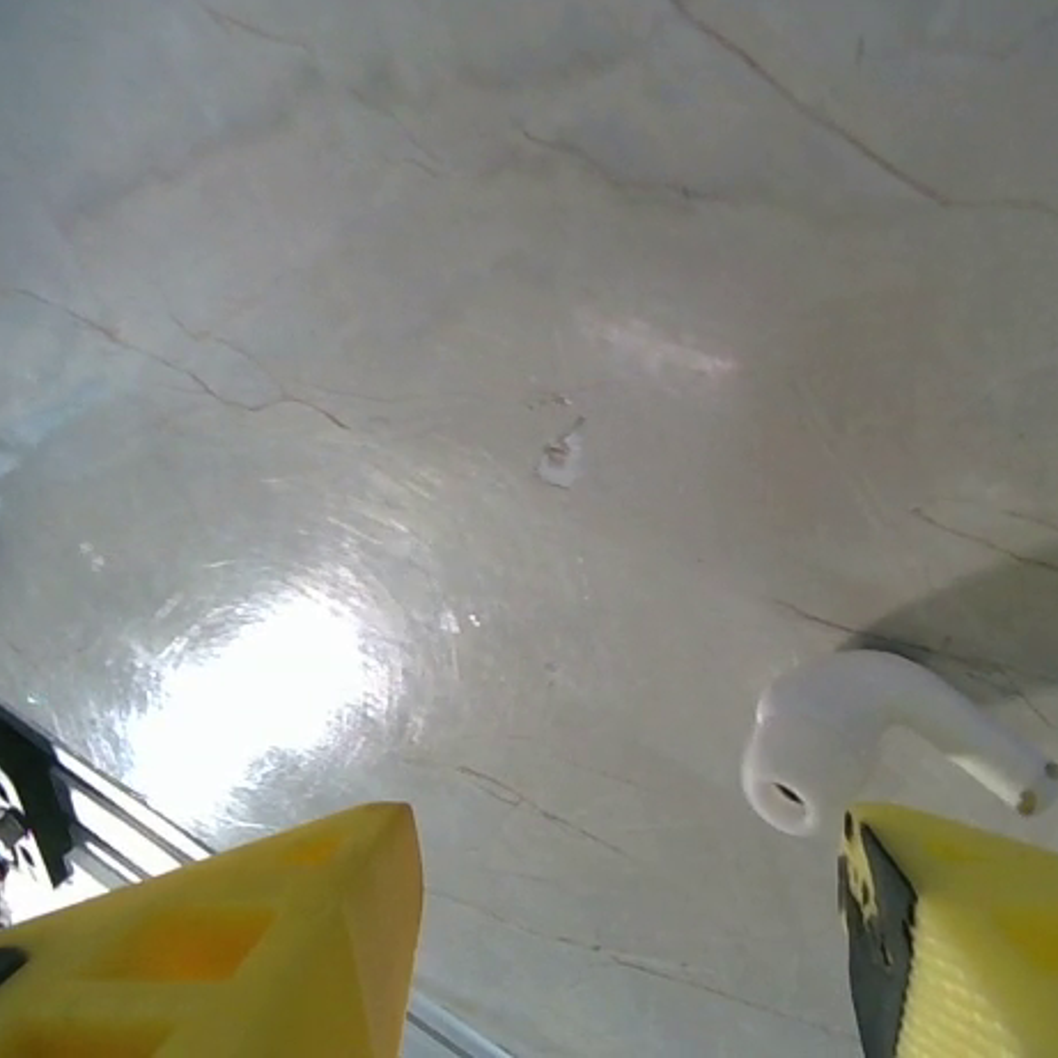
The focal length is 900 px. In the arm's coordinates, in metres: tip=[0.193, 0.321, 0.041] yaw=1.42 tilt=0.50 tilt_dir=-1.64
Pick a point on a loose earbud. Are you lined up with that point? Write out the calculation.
Loose earbud: pixel (877, 726)
Where the gripper would land: (742, 676)
Offset right in the picture ≈ 0.018 m
Offset up in the picture ≈ 0.005 m, ignoring height (the point only appears below the landing spot because of the viewpoint)
Picture right, in the arm's axes = (cos(yaw), sin(yaw)) = (cos(1.42), sin(1.42)) = (0.150, 0.989)
Picture up, in the arm's axes = (-sin(yaw), cos(yaw)) = (-0.989, 0.150)
Move = offset right × picture right + offset up × picture up = 0.018 × (0.150, 0.989) + 0.005 × (-0.989, 0.150) = (-0.002, 0.019) m
New position = tip + move = (0.193, 0.321) + (-0.002, 0.019) = (0.191, 0.340) m
Length of the move = √((-0.002)² + 0.019²) = 0.019 m
Lined up (within 0.02 m)? 0.019 < 0.02, so yes
